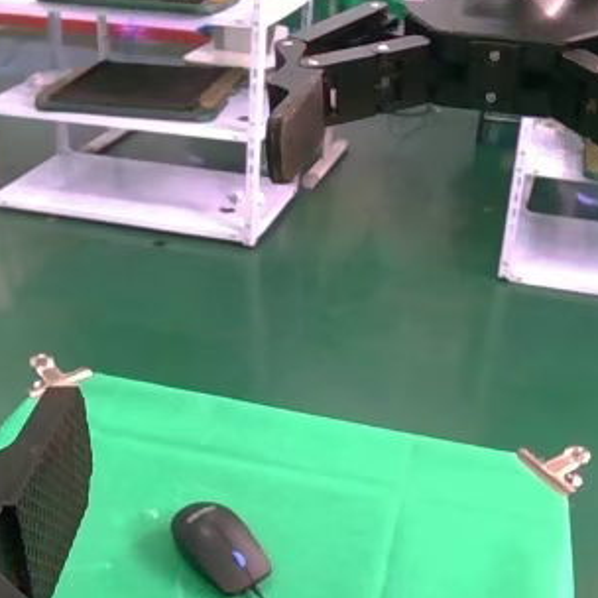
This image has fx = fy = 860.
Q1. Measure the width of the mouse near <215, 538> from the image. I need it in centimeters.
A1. 5.6 centimeters

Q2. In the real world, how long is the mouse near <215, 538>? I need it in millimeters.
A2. 94 millimeters

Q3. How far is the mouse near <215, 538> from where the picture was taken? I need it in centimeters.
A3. 75.3 centimeters

